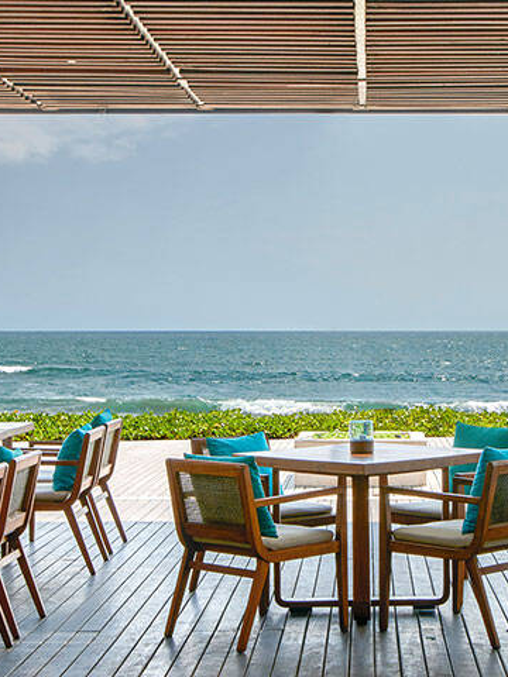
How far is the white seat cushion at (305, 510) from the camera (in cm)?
477.0
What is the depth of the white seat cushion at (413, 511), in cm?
477.7
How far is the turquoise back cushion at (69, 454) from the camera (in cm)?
525.8
